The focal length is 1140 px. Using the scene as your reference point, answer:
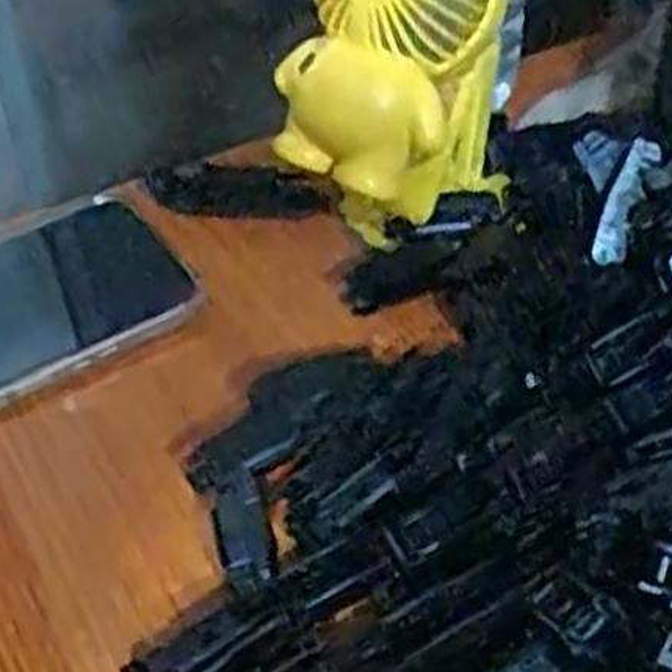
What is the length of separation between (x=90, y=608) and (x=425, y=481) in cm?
11.7

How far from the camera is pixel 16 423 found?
0.427 m

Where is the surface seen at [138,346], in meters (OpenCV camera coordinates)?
(-0.075, 0.005, 0.443)

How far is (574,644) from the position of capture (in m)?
0.310

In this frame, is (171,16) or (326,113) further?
(171,16)

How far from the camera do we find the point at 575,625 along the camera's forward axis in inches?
12.31

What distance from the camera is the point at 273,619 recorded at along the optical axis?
1.126ft

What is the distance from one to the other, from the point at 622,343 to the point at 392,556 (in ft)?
0.346

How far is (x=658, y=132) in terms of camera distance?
41.7 cm

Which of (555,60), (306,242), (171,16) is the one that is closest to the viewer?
(306,242)

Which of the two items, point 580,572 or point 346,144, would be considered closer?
point 580,572

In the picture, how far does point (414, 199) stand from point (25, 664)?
0.215 m

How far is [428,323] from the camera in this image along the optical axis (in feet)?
1.482

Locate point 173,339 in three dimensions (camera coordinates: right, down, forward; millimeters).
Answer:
(-62, 2, 448)

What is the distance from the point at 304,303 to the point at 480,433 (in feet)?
0.403

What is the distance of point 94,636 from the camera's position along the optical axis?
14.51 inches

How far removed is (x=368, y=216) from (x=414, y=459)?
6.02 inches

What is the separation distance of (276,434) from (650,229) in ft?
0.501

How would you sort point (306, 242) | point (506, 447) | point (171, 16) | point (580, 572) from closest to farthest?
point (580, 572)
point (506, 447)
point (306, 242)
point (171, 16)

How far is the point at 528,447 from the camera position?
361 millimetres

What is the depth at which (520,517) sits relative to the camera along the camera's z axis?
0.341 m

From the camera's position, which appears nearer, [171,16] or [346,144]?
[346,144]

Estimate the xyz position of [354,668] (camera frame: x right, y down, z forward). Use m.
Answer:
(0.005, 0.097, 0.329)
